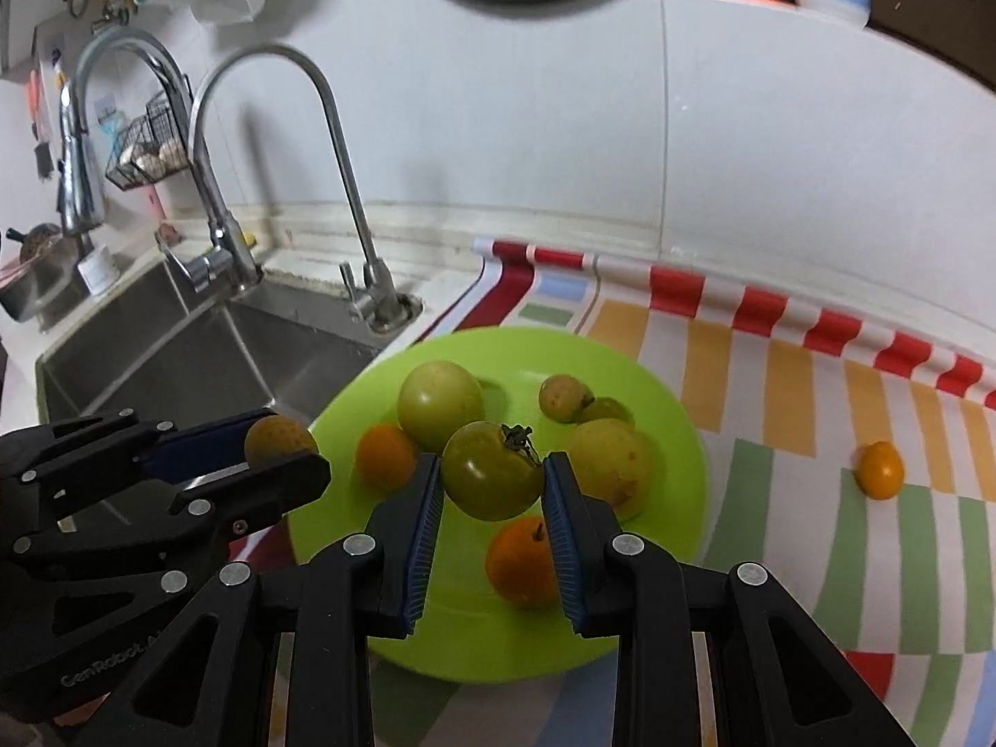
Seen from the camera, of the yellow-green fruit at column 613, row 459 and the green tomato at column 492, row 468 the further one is the yellow-green fruit.
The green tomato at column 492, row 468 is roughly 27mm across.
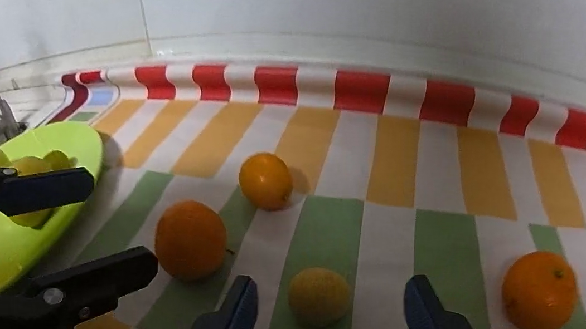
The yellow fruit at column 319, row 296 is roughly 28mm across.
